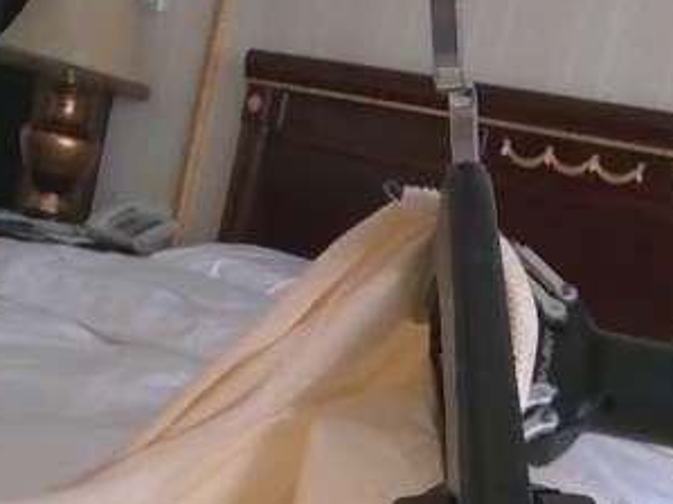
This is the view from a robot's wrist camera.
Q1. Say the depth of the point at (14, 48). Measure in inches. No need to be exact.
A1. Somewhere near 100 in.

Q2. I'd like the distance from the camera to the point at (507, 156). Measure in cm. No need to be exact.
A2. Estimated at 207 cm.

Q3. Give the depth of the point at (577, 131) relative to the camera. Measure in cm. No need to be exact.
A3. Around 197 cm.

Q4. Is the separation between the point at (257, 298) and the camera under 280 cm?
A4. yes

